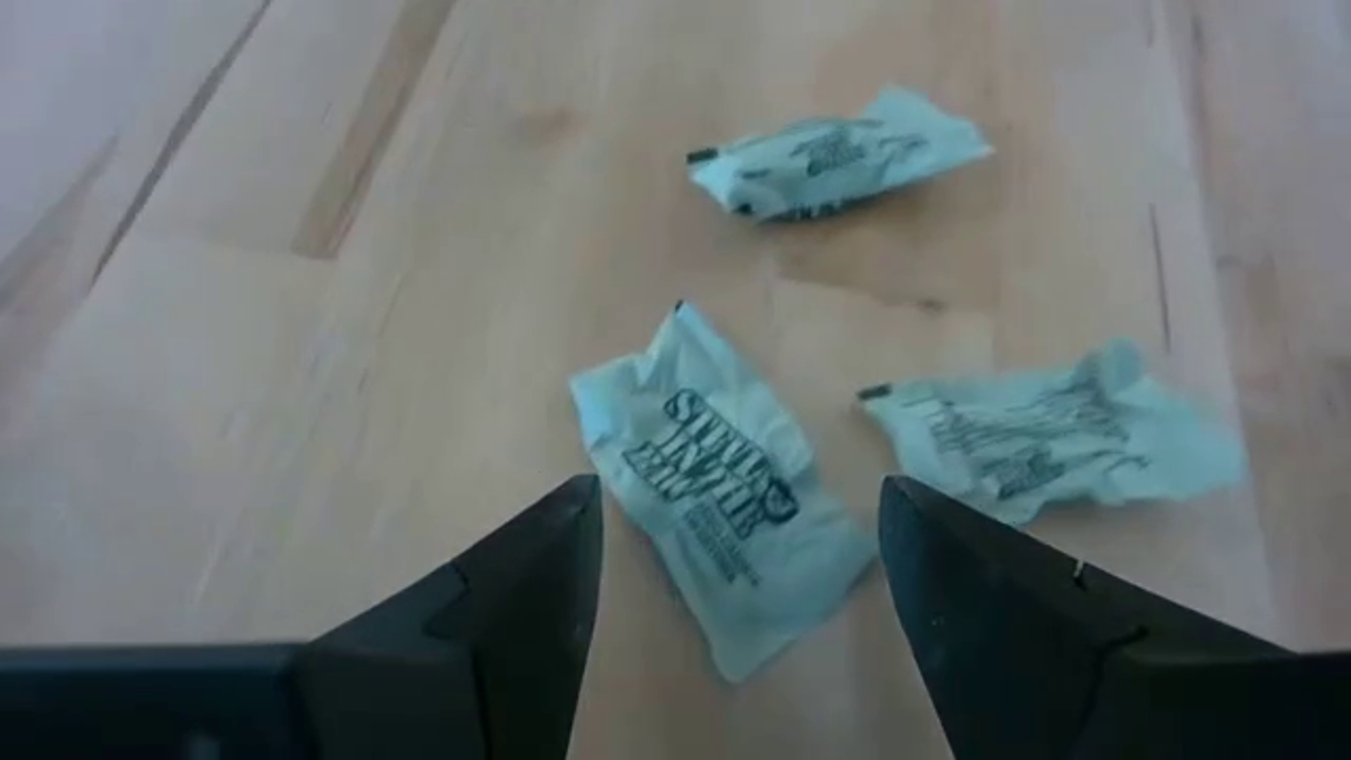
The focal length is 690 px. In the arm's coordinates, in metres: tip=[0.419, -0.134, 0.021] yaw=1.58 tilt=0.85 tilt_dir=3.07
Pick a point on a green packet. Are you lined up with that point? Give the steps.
Green packet: at (790, 176)
Spot straight below the gripper: (742, 508)
Error right in the picture ≈ 0.010 m
Error up in the picture ≈ 0.064 m
Picture right, in the arm's axes = (cos(yaw), sin(yaw)) = (cos(1.58), sin(1.58)) = (-0.009, 1.000)
Picture up, in the arm's axes = (-sin(yaw), cos(yaw)) = (-1.000, -0.009)
Move = error right × picture right + error up × picture up = 0.010 × (-0.009, 1.000) + 0.064 × (-1.000, -0.009) = (-0.064, 0.009) m
New position = tip + move = (0.419, -0.134) + (-0.064, 0.009) = (0.355, -0.125) m
Distance to move = √((-0.064)² + 0.009²) = 0.065 m
Lined up (within 0.02 m)? 0.065 ≥ 0.02, so no
